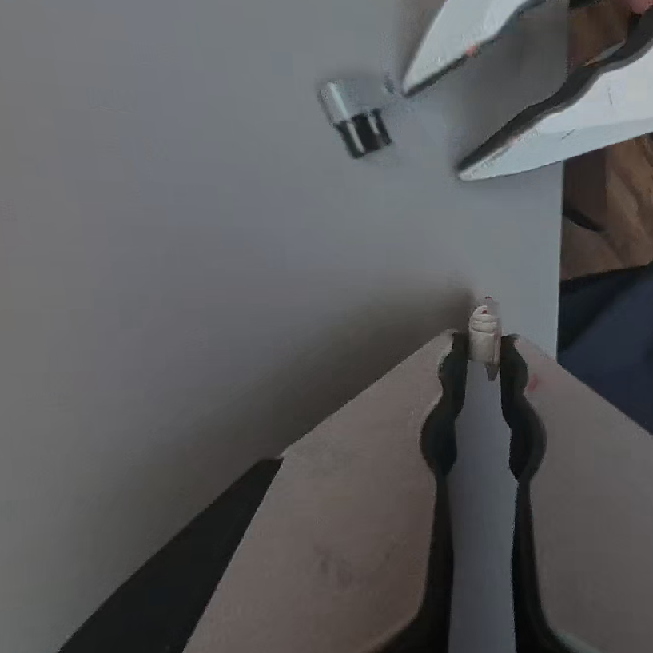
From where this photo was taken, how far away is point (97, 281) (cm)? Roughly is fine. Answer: Somewhere near 11 centimetres.
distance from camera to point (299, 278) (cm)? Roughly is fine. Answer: The depth is 14 centimetres.
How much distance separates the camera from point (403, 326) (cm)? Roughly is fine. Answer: Estimated at 16 centimetres.
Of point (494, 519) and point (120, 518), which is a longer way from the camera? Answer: Point (494, 519) is further away.
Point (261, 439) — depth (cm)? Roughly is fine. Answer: Around 12 centimetres.
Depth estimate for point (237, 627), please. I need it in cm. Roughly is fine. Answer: About 7 centimetres.
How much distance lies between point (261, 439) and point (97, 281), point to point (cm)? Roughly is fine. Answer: Around 4 centimetres, point to point.
